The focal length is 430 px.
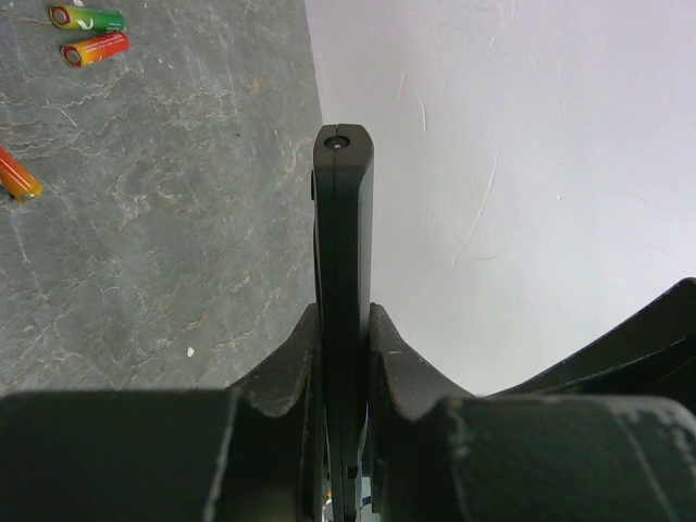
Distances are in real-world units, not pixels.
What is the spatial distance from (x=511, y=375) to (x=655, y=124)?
1.548 feet

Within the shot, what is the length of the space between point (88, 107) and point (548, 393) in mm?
258

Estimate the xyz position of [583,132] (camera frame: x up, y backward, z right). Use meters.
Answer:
(0.207, -0.675, 0.365)

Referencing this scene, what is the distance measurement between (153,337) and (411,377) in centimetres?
20.4

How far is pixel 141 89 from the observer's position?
0.846 feet

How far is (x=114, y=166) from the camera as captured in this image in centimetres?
22.9

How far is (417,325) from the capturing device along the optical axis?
0.774m

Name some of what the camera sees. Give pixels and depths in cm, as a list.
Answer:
- bare grey desk (163, 239): 26.2 cm
- remote control (344, 250): 9.3 cm

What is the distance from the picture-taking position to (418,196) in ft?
2.392

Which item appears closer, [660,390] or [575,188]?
[660,390]

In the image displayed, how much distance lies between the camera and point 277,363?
95 mm

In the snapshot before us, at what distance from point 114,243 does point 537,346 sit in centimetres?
71.3

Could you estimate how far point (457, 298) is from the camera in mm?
754

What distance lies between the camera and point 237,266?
1.161 ft

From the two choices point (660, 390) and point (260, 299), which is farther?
point (260, 299)

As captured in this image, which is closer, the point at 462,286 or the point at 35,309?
the point at 35,309

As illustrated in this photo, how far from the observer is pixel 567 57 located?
661 millimetres

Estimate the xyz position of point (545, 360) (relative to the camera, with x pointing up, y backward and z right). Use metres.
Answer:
(-0.175, -0.751, 0.338)
